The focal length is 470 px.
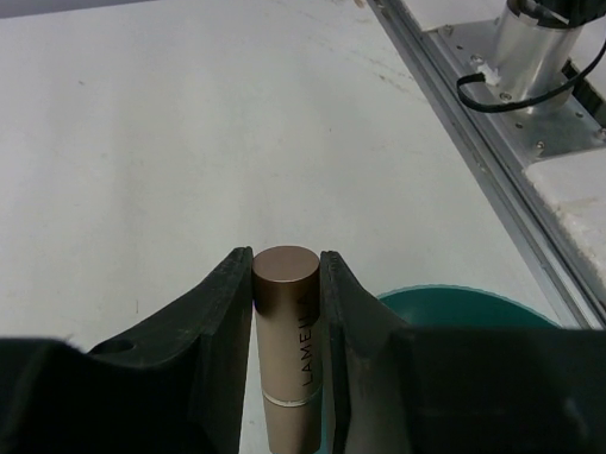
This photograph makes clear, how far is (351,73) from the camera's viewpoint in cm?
46.0

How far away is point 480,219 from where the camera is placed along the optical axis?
356 mm

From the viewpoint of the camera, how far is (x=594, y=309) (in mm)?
312

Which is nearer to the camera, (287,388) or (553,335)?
(553,335)

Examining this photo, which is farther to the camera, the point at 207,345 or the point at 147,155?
the point at 147,155

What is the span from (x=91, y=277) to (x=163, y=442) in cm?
29.1

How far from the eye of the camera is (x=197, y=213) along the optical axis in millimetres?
356

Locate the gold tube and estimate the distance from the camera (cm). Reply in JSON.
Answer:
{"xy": [285, 336], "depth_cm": 13.9}

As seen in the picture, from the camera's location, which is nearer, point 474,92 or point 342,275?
point 342,275

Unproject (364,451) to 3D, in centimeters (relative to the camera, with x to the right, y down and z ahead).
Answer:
(0.8, 2.9, 6.0)

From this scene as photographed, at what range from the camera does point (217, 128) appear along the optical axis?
410 millimetres

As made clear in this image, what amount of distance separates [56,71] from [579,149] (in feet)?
1.611

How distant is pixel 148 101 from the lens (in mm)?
431

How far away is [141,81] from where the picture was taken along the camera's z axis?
448 mm

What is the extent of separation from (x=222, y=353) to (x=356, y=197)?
28.2cm

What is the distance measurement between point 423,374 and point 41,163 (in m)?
0.423

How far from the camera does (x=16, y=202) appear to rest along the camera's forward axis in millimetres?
360

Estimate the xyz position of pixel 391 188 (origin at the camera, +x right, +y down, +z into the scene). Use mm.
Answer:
(71, -31, 373)
